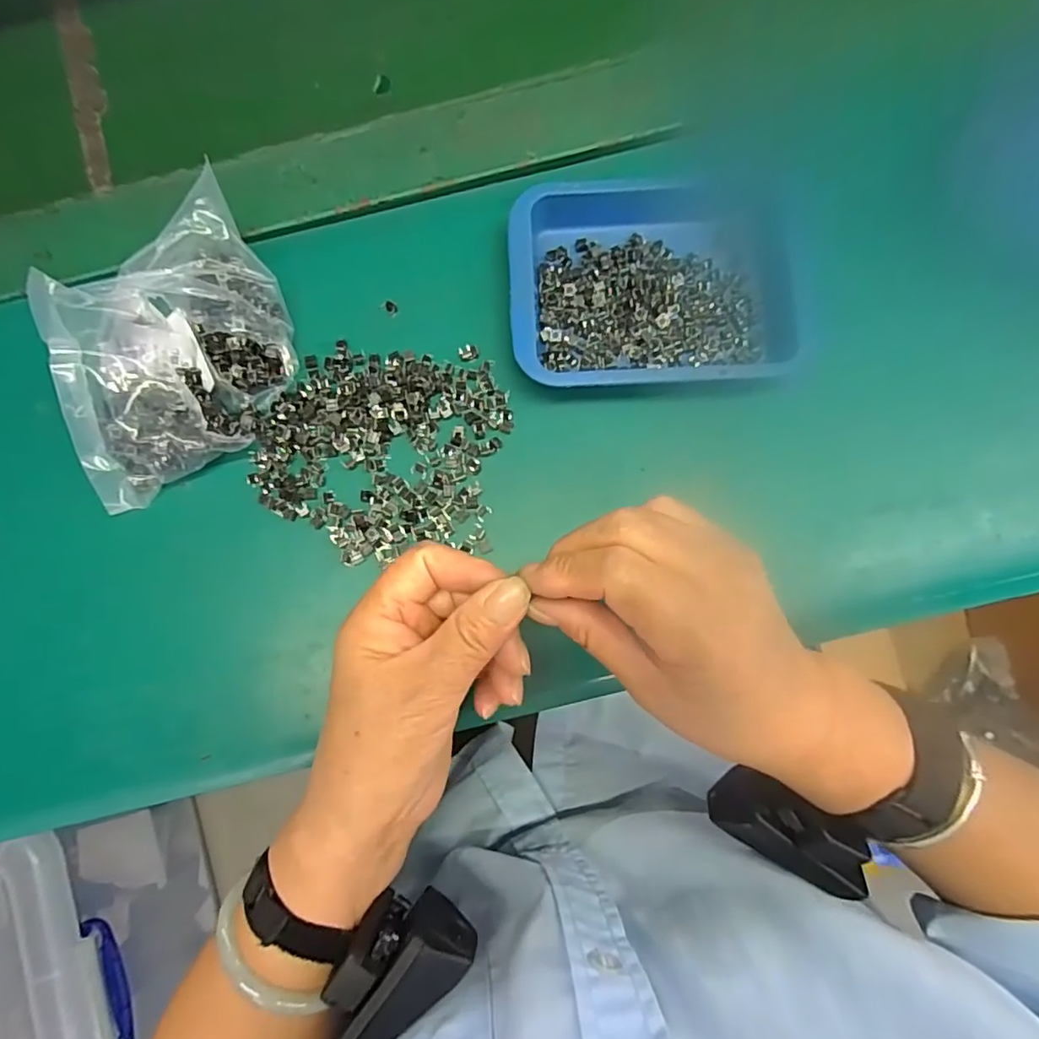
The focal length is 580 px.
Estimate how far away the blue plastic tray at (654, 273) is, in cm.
32.2
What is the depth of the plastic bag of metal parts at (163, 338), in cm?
29.4
